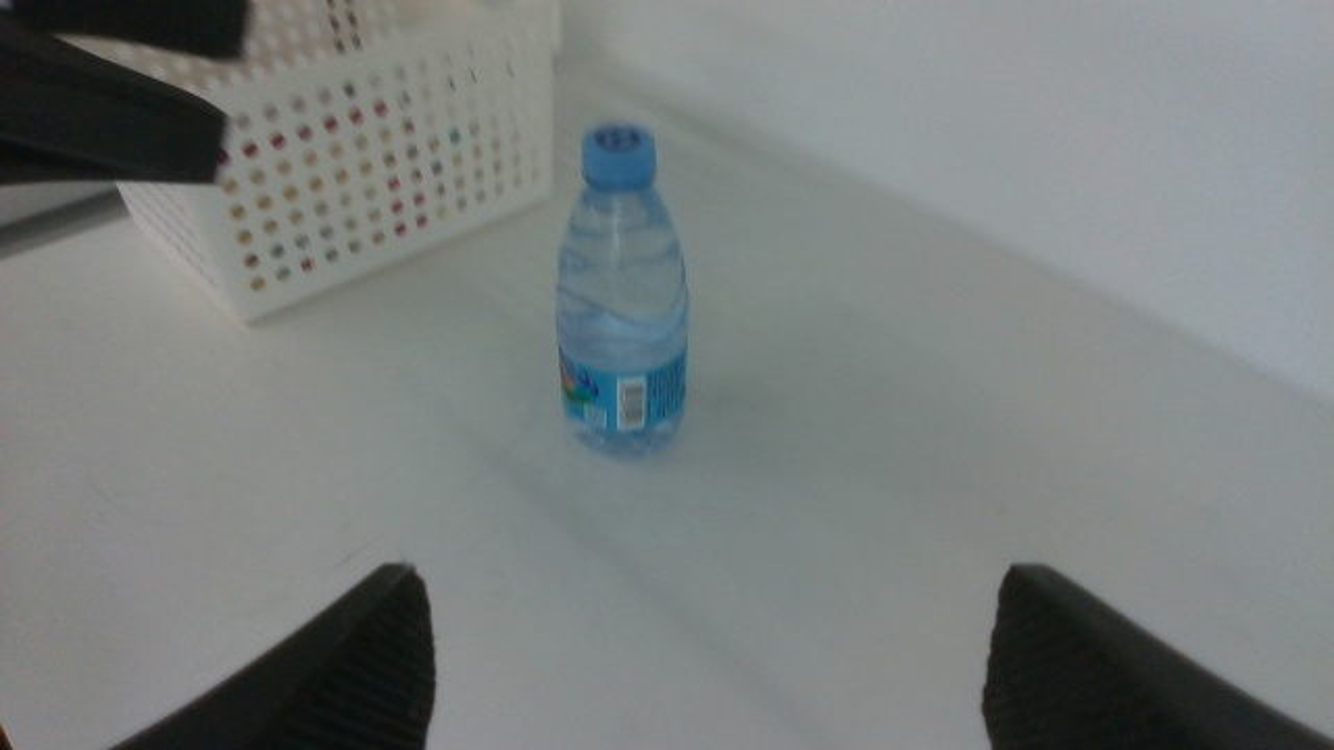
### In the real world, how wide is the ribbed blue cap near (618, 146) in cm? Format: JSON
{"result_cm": 3.0}

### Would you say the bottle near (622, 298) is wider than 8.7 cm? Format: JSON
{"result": false}

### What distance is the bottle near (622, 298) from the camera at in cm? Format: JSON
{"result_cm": 42.2}

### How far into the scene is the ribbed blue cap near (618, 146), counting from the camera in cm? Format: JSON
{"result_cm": 39.2}

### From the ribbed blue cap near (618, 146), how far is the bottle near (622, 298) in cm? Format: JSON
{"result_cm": 6.8}

